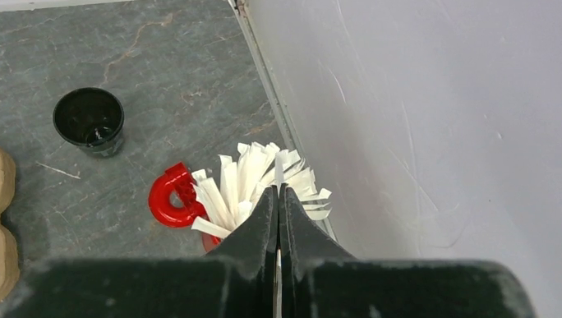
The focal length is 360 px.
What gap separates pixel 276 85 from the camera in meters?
0.708

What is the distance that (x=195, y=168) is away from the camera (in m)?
0.610

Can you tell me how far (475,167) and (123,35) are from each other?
0.625 meters

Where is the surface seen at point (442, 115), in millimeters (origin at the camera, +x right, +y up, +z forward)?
(168, 45, 367)

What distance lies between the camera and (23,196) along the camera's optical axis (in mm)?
528

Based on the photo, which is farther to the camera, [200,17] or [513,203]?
[200,17]

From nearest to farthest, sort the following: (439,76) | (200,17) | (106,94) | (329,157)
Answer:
(439,76)
(106,94)
(329,157)
(200,17)

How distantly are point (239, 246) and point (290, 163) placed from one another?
0.336 meters

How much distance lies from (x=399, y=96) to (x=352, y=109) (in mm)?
106

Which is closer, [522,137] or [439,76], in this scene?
[522,137]

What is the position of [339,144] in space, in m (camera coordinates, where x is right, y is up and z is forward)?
(0.095, 0.024, 0.576)

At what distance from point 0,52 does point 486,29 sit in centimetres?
71.3

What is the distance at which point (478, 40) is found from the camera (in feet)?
1.006

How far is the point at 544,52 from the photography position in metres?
0.260

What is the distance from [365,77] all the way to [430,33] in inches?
4.89

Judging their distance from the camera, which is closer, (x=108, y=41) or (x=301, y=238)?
(x=301, y=238)

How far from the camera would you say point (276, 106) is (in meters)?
0.692

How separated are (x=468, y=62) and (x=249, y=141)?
0.407 meters

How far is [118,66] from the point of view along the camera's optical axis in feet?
2.087

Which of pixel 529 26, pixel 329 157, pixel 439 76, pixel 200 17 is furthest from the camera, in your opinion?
pixel 200 17

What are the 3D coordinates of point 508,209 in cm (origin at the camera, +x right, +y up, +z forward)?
(20.8, -4.7, 32.2)

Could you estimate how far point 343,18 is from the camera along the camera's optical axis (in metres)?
0.479

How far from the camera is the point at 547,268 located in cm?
30.1
